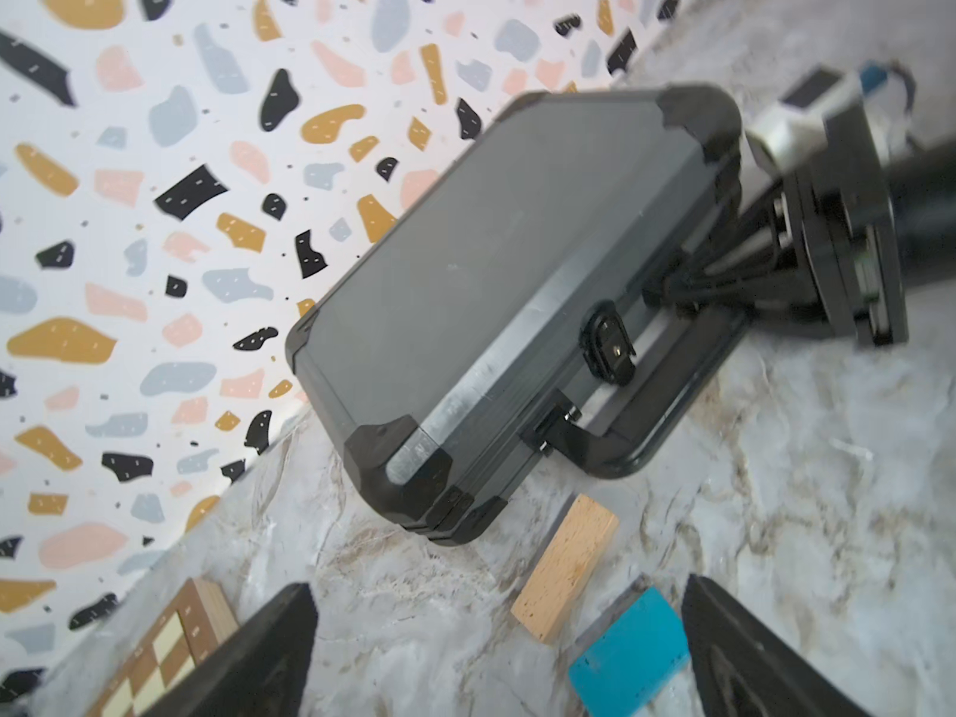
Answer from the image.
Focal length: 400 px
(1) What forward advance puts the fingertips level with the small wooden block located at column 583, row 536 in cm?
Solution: 10.4
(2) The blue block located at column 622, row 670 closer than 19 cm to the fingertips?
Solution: yes
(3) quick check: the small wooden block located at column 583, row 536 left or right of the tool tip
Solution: right
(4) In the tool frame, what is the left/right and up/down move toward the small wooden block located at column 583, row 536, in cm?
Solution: right by 4.8, down by 9.3
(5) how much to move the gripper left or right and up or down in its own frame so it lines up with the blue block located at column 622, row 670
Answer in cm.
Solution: right by 5.9, down by 11.5
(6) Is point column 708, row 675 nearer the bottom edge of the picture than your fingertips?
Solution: yes
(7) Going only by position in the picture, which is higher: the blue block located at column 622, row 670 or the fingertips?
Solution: the fingertips
